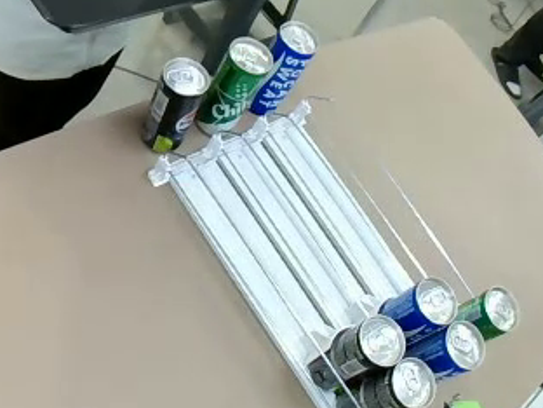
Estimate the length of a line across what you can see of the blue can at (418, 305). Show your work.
Real size ~ 5.0 cm
Opposite edges: (409, 289), (434, 331)
Size in pixels = sqrt((434 - 409)**2 + (331 - 289)**2) = 49 px
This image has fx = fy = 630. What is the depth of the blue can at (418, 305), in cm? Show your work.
Distance = focal length * real size / size in pixels = 630 * 5.0 / 49 = 64.3 cm
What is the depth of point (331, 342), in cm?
70.6
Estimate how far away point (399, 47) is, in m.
0.991
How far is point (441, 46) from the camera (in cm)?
104.2
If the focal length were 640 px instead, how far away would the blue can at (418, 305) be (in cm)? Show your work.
Distance = focal length * real size / size in pixels = 640 * 5.0 / 49 = 65.3 cm
